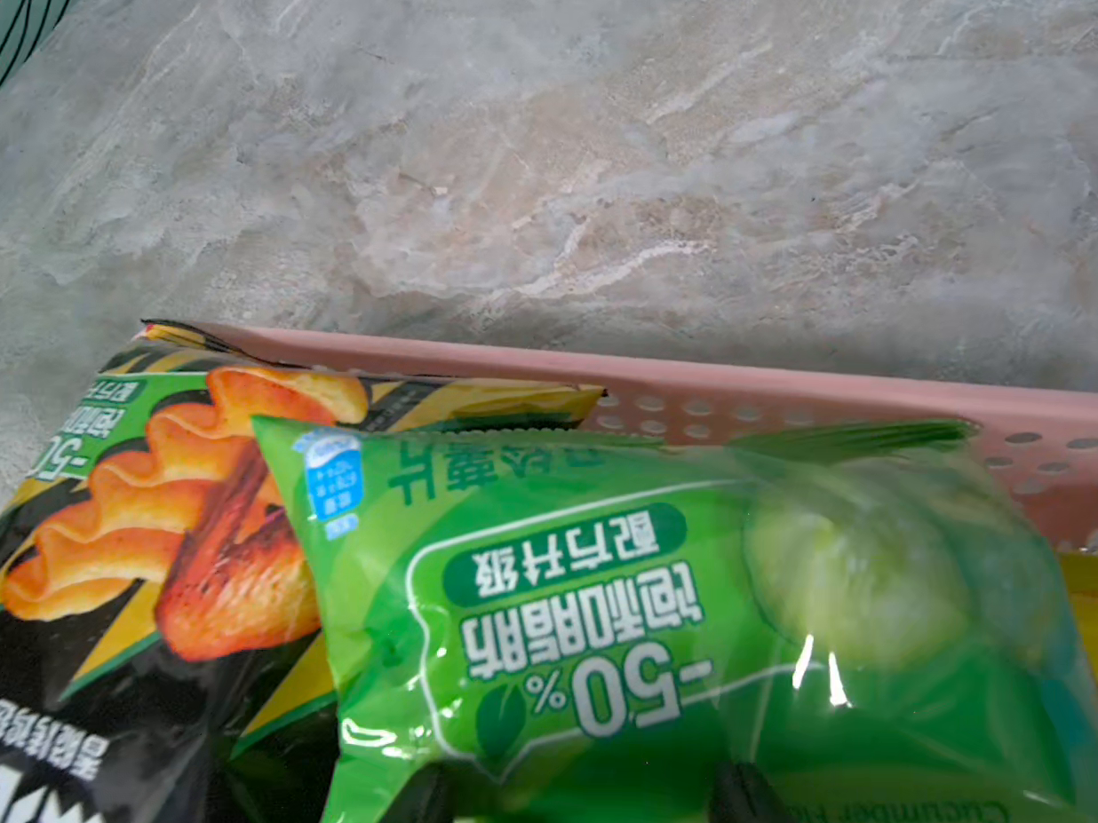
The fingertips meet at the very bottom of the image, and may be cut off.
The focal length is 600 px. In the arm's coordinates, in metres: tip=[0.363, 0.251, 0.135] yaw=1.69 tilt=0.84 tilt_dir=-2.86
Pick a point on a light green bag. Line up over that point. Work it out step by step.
Light green bag: at (627, 635)
Spot straight below the gripper: (576, 801)
Gap right in the image ≈ 0.011 m
Gap up in the image ≈ 0.023 m
Image right, in the arm's axes = (cos(yaw), sin(yaw)) = (cos(1.69), sin(1.69)) = (-0.119, 0.993)
Image up, in the arm's axes = (-sin(yaw), cos(yaw)) = (-0.993, -0.119)
Move = gap right · image right + gap up · image up = 0.011 · (-0.119, 0.993) + 0.023 · (-0.993, -0.119) = (-0.024, 0.008) m
Goal = tip + move = (0.363, 0.251) + (-0.024, 0.008) = (0.339, 0.259) m
Distance to move = √((-0.024)² + 0.008²) = 0.025 m
Lined up before the move (within 0.02 m)? 0.025 ≥ 0.02, so no
